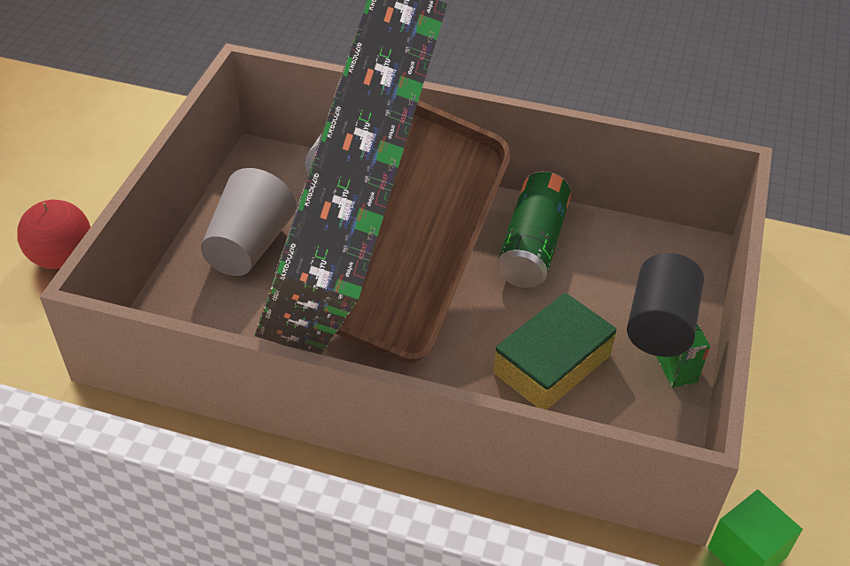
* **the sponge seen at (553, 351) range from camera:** 97.9 centimeters
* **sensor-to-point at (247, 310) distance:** 106.0 centimeters
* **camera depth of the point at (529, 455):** 87.2 centimeters
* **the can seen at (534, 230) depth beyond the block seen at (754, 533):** 22.2 centimeters
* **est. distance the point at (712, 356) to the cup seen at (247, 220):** 48.0 centimeters
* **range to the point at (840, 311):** 107.8 centimeters
